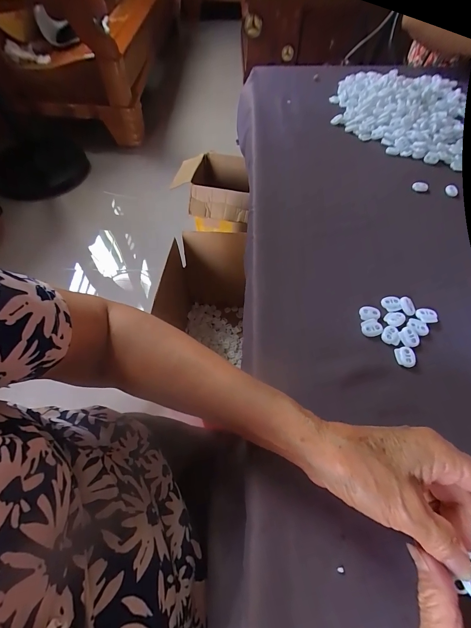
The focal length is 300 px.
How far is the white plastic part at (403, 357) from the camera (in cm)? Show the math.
Endpoints: (395, 357), (415, 357)
True span: about 2.2 cm
Span in the image = 415 - 395 = 20 px
Distance from the camera = focal length * true span / span in the image = 300 * 2.2 / 20 = 33.0 cm
